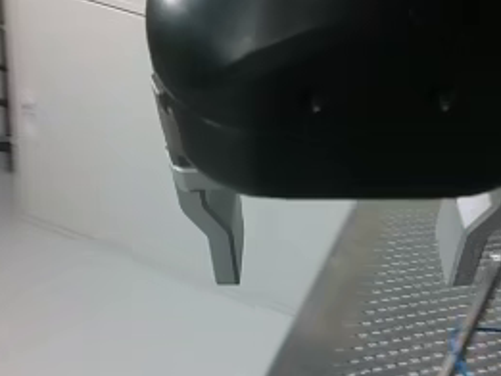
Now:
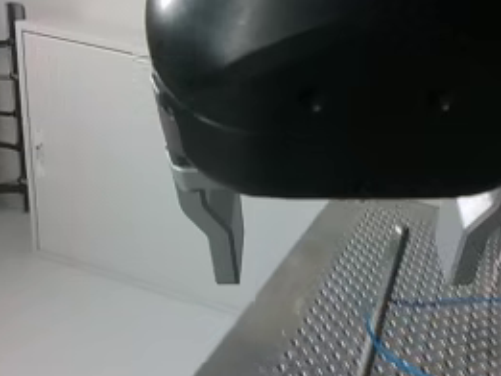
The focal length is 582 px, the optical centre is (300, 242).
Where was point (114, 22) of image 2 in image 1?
out of view
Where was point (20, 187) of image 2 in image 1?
[3, 144]
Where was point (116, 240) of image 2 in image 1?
[107, 209]
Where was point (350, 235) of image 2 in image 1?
[388, 235]
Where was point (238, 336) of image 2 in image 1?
[293, 353]
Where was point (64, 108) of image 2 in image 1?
[57, 66]
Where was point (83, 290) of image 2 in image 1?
[71, 259]
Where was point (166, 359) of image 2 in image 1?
[158, 337]
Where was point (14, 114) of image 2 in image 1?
out of view
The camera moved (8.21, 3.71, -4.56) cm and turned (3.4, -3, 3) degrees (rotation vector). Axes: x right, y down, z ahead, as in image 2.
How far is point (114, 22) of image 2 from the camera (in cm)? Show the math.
Same point in image 1: out of view, so can't triangulate
Depth by eye ≈ 171.7 cm
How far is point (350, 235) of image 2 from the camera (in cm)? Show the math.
Same point in image 1: (388, 235)
Lens distortion: small
Corrected for the turn = (388, 235) rotated by (-3.4, 3, -3) degrees = (420, 264)
Parallax in x = 420 − 350 = 70 px
Pixels from centre = 420 − 300 = 120 px
Depth = (focal length × move right − pixels from centre × move ahead) / parallax = (582 × 8.21 − 120 × (-4.56)) / 70 = (4778.22 − (-547.2)) / 70 = 5325.42 / 70 = 76.1 cm
